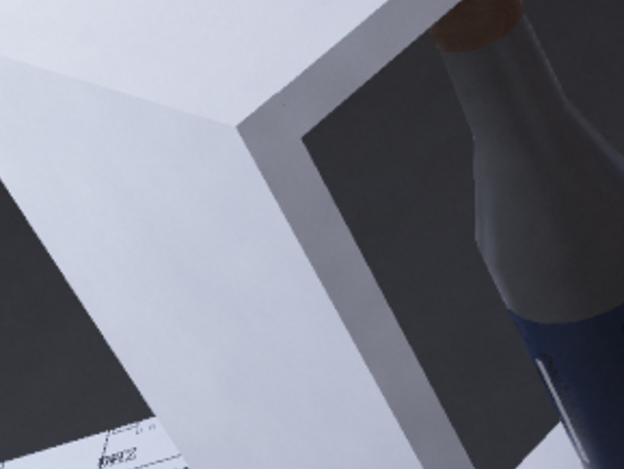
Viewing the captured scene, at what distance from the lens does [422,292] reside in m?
0.827

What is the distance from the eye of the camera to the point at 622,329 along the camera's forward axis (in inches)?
21.96

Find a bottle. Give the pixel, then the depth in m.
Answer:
[594,288], 0.548 m

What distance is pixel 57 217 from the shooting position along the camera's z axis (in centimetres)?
50.6

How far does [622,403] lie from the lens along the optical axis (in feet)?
1.886

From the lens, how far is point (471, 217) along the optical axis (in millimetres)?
859

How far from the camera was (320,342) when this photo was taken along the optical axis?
0.411 m

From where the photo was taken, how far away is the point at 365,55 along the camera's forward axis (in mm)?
379

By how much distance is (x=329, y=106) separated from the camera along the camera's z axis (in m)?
0.376
